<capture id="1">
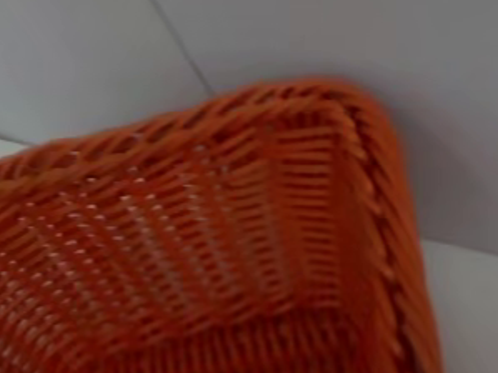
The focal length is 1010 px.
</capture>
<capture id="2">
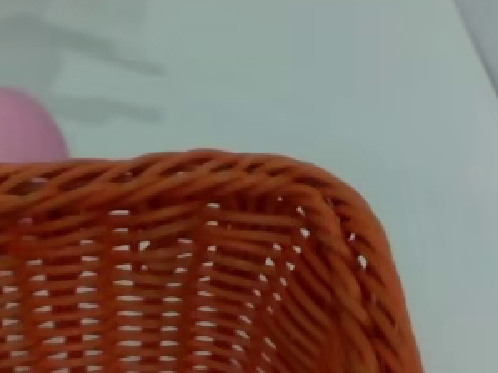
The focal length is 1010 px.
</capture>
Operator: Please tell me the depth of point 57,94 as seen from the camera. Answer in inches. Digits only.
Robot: 22.5
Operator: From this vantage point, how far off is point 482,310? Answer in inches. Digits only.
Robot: 20.1
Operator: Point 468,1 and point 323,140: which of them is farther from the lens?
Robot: point 468,1
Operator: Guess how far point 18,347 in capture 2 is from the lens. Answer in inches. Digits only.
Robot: 13.3
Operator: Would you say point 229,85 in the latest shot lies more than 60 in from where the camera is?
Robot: No
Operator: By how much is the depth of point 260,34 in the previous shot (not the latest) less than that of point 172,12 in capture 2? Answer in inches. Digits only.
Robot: 12.7
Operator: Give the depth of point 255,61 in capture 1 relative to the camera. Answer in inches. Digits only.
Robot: 14.5
